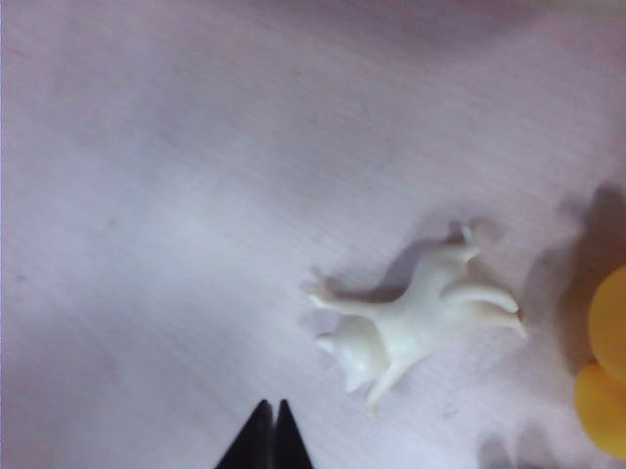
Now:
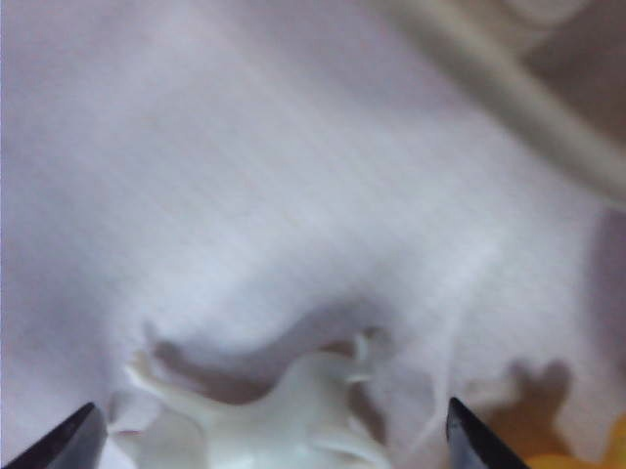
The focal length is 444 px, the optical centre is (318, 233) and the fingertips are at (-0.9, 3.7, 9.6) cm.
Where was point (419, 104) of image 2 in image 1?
[490, 31]
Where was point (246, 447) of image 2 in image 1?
[403, 322]
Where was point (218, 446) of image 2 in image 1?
[383, 325]
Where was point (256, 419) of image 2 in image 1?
[404, 301]
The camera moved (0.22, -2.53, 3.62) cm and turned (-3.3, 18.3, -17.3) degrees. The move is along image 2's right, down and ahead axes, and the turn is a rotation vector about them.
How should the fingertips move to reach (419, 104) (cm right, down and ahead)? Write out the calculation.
In image 1: (490, 31)
Lens distortion: small
Without the rotation = (490, 31) rotated by (3.3, -18.3, 17.3) degrees = (396, 55)
Parallax in y = 55 - 104 = -49 px
Pixels from centre = 55 - 233 = -178 px
Depth = (focal length * move down - pixels from centre * move ahead) / parallax = (444 * (-2.53) - (-178) * 3.62) / (-49) = (-1123.32 - (-644.36)) / (-49) = -478.96 / (-49) = 9.8 cm
Right of the camera = (x - centre x) * depth / focal length = (419 - 318) * 9.8 / 444 = 2.2 cm
Down from the camera = (y - centre y) * depth / focal length = (104 - 233) * 9.8 / 444 = -2.8 cm
From the fingertips = (right, down, depth) - fingertips = (2.2, -2.8, 9.8) - (-0.9, 3.7, 9.6) = (3.1, -6.5, 0.2) cm
If I closed now, would that point be between the fingertips? no
